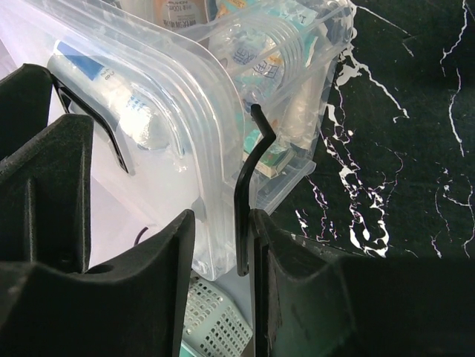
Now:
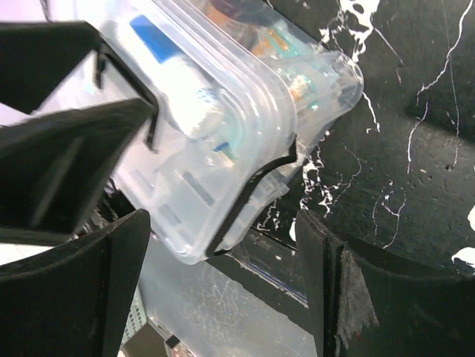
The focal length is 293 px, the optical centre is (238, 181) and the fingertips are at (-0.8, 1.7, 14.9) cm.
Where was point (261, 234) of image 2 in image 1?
[324, 245]
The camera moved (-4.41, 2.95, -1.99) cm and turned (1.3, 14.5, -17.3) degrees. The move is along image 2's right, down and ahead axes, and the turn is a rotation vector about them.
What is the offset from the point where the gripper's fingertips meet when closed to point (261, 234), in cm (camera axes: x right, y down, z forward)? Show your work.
Match in image 1: (324, 245)
Lens distortion: small
Without the rotation = (324, 245) rotated by (-1.3, -14.5, 17.3) degrees = (226, 261)
Disparity in x = 226 − 261 = -35 px
Pixels from centre = 226 − 238 = -12 px
Depth = (focal length × move right − pixels from centre × move ahead) / disparity = (293 × (-4.41) − (-12) × (-1.99)) / (-35) = (-1292.13 − 23.88) / (-35) = -1316.01 / (-35) = 37.6 cm
Right of the camera = (x − centre x) × depth / focal length = (261 − 238) × 37.6 / 293 = 3.0 cm
Down from the camera = (y − centre y) × depth / focal length = (234 − 181) × 37.6 / 293 = 6.8 cm
Offset = (right, down, depth) − fingertips = (3.0, 6.8, 37.6) − (-0.8, 1.7, 14.9) = (3.8, 5.1, 22.7) cm
Between the fingers? no
